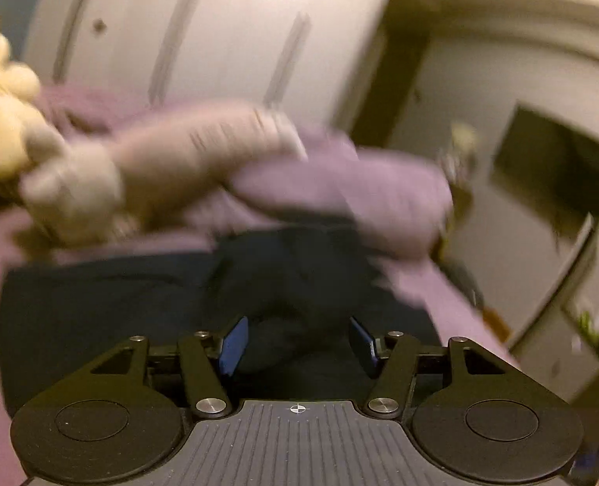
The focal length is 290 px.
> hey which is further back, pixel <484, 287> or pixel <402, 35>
Pixel <402, 35>.
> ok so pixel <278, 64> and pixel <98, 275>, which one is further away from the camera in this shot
Pixel <278, 64>.
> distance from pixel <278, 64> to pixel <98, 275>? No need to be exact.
77 inches.
